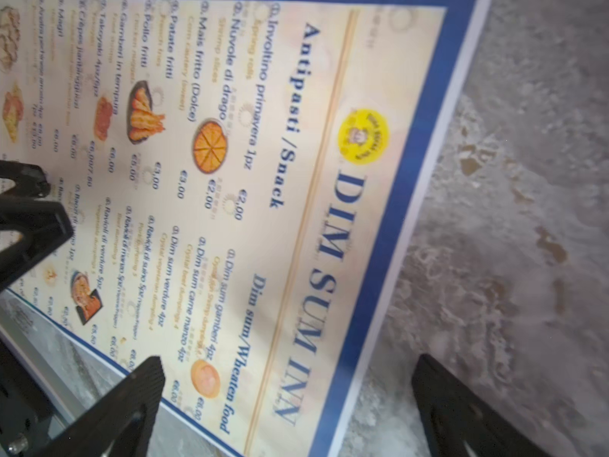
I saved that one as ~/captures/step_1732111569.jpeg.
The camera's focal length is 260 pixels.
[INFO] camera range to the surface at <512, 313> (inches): 3.6
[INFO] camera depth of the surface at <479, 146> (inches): 3.5
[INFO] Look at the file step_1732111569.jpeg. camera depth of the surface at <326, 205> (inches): 4.2
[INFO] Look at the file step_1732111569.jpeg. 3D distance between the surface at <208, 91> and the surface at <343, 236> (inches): 3.5
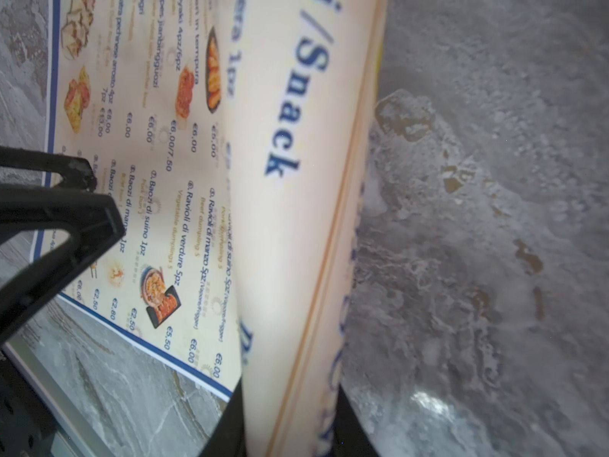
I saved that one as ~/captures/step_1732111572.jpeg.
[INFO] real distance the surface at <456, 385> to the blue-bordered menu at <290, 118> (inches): 4.4
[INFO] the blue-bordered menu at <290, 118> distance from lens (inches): 1.9
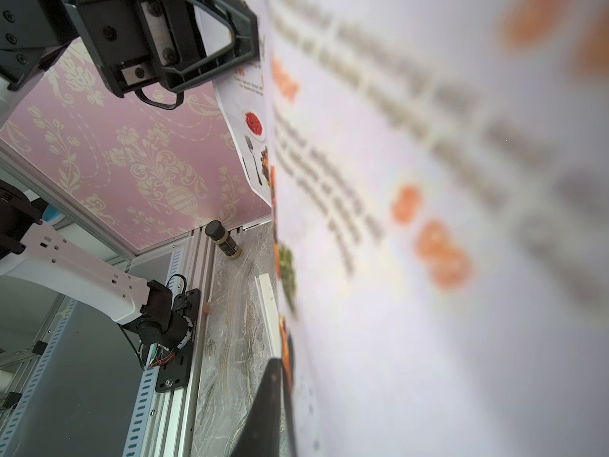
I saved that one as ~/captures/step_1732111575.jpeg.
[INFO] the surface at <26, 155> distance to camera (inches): 21.5
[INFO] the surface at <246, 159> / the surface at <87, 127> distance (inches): 22.0
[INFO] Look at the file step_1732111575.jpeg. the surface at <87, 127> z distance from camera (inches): 20.9
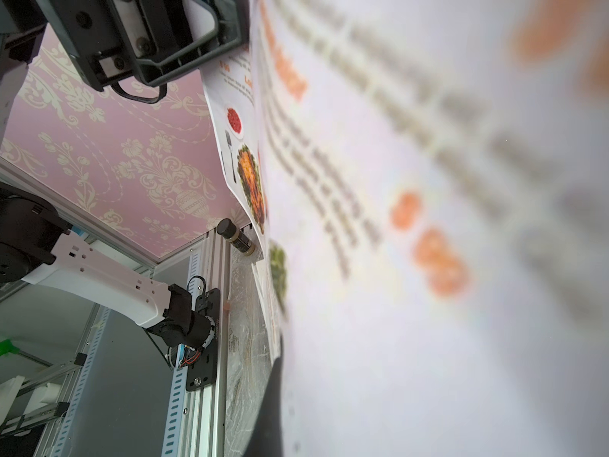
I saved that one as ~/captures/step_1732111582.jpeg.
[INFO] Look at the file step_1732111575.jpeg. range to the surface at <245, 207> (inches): 29.5
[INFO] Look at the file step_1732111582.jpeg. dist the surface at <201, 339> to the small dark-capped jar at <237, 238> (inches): 8.7
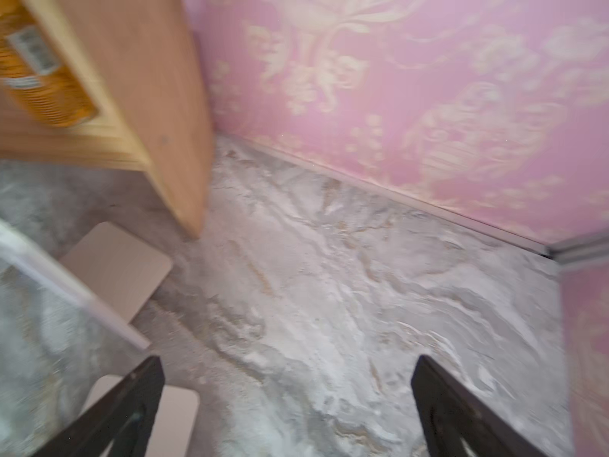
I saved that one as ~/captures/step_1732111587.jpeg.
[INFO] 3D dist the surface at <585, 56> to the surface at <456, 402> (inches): 15.7
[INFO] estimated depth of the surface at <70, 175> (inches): 17.5
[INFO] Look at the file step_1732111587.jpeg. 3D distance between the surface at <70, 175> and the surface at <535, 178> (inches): 31.8
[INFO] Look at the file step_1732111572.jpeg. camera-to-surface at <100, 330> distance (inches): 6.5
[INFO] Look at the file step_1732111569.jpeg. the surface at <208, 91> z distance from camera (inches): 4.6
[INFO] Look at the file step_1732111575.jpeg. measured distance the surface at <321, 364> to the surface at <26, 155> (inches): 32.8
